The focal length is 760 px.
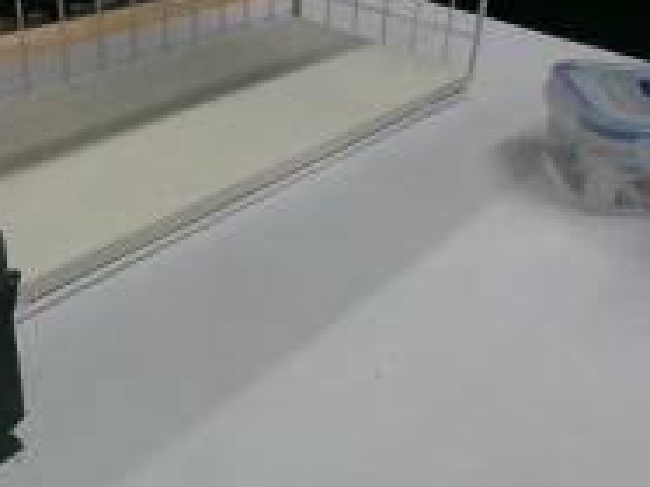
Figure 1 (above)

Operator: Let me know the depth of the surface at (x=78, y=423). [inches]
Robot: roughly 9.5 in
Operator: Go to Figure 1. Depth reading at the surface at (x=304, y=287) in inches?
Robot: roughly 12.4 in
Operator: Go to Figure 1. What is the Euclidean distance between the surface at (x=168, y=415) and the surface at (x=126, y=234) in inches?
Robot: roughly 3.7 in
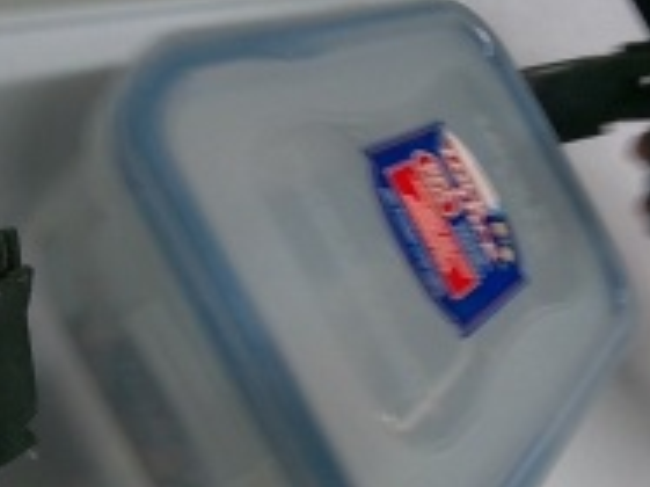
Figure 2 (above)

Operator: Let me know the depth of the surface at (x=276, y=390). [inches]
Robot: roughly 3.8 in
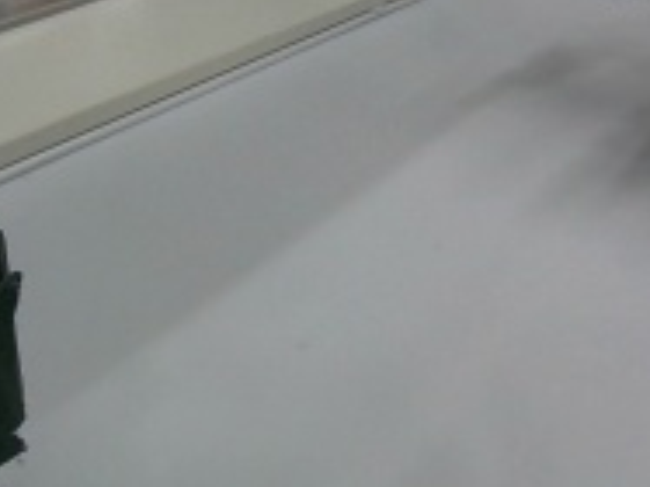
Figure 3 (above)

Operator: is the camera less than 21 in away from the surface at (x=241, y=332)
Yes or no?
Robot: yes
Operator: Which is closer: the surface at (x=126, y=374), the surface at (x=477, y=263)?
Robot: the surface at (x=126, y=374)
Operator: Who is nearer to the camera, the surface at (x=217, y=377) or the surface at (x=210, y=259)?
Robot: the surface at (x=217, y=377)
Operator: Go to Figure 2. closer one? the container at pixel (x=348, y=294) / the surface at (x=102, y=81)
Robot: the container at pixel (x=348, y=294)
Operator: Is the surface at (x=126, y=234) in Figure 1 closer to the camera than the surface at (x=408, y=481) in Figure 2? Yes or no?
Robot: no
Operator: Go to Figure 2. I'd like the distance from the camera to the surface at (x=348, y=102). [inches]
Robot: roughly 5.2 in
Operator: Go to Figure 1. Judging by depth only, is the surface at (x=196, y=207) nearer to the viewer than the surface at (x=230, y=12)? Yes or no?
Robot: yes
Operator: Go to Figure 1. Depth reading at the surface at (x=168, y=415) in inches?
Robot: roughly 9.7 in
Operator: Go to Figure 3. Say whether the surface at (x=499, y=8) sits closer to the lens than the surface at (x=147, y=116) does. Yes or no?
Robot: no
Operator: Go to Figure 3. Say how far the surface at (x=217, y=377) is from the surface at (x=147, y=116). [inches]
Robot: roughly 5.1 in
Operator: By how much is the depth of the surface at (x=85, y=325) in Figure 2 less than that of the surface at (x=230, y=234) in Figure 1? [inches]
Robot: 8.5 in
